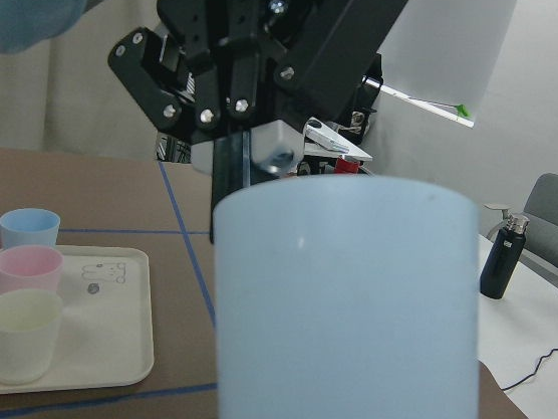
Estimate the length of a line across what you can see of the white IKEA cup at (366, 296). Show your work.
True span ≈ 7.7 cm
Endpoints: (215, 298), (476, 296)
Span in pixels = sqrt((476 - 215)^2 + (298 - 296)^2) = 261 px
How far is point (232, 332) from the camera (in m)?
0.13
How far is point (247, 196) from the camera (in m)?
0.13
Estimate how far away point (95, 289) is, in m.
0.70
